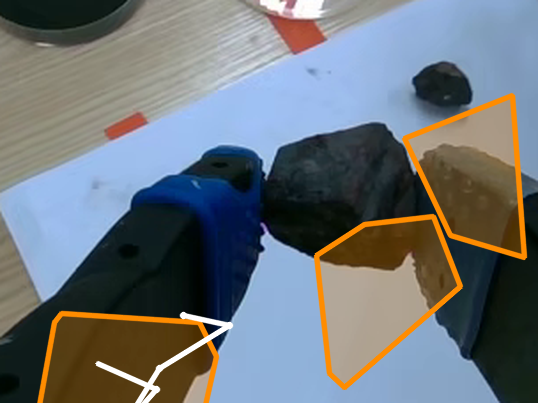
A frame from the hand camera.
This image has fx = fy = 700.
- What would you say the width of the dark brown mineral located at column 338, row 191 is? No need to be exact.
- About 31 millimetres
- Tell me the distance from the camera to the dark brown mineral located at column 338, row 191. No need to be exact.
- About 133 millimetres
